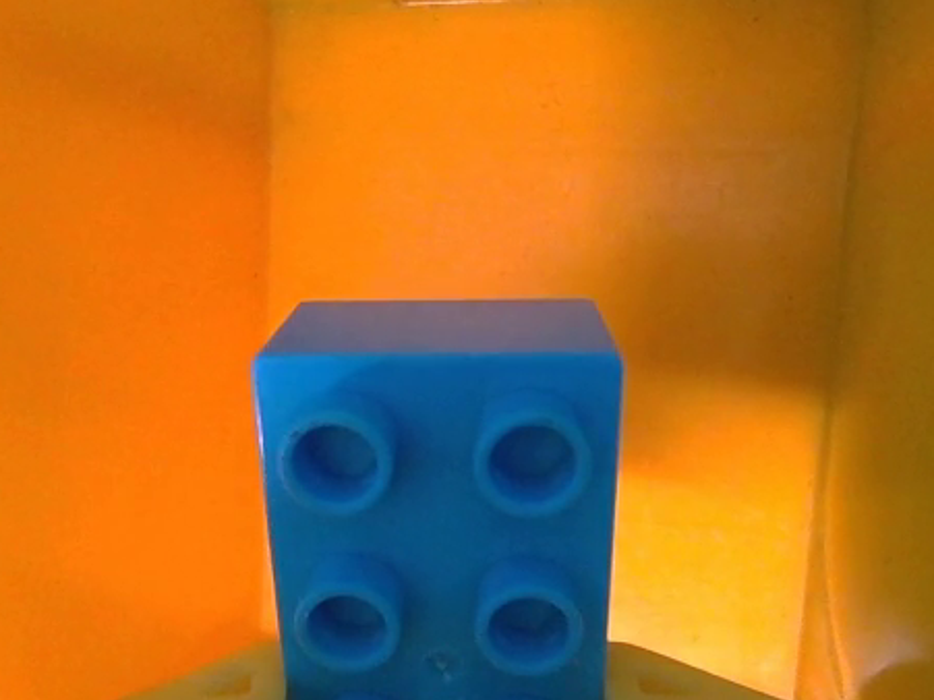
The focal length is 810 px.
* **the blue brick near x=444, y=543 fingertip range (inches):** 1.2
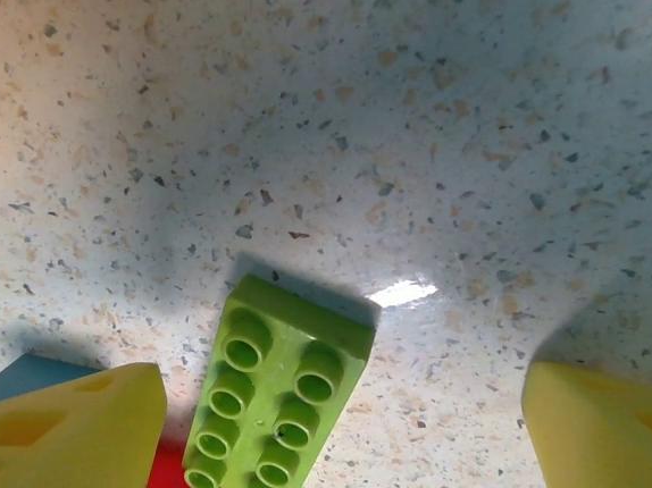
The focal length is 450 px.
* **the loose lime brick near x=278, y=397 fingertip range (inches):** 0.6
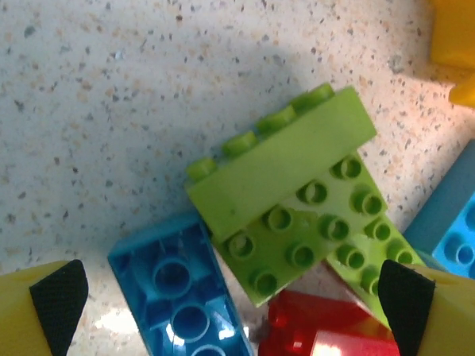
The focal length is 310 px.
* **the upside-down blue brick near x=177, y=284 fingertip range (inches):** 0.9
